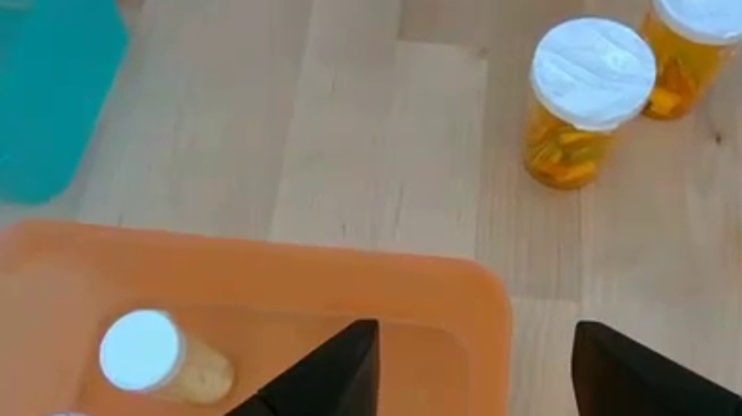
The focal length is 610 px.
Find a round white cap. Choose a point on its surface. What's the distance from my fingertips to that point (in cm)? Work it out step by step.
Where the fingertips would meet: at (476, 359), depth ≈ 11.0 cm
Round white cap: at (592, 61), depth ≈ 23.0 cm
Forward = object depth - fingertip depth = 23.0 - 11.0 = 12.0 cm
Right of the fingertips ≈ 5.5 cm
Down from the fingertips ≈ -9.2 cm
Straight-line distance = sqrt(forward^2 + right^2 + down^2) = sqrt(12.0^2 + 5.5^2 + (-9.2)^2) = 16.1 cm
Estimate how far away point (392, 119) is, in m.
0.30
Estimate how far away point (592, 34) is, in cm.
23.4
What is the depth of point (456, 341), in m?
0.26
